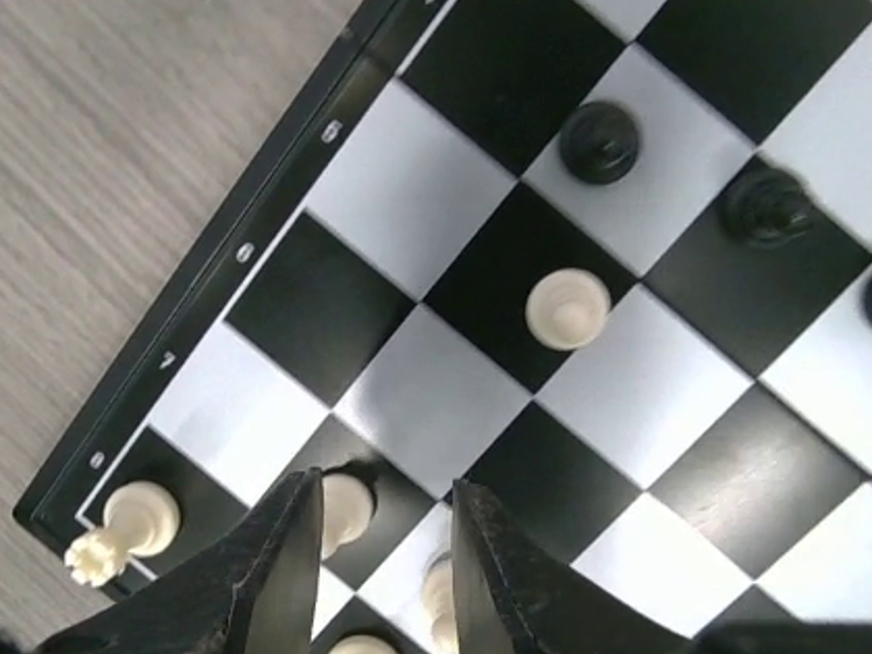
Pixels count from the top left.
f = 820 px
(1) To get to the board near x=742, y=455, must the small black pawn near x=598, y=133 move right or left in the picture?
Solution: right
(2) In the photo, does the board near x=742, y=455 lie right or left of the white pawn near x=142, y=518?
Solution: right
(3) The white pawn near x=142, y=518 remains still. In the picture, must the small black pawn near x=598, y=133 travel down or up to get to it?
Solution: down
